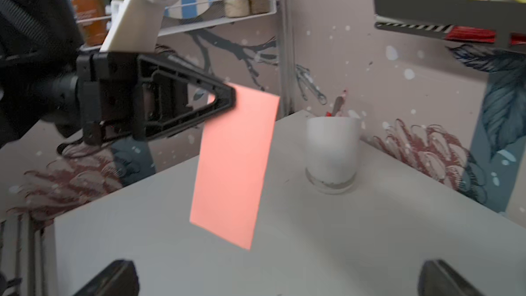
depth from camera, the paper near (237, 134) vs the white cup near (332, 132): closer
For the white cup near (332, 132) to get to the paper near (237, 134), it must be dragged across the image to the left.
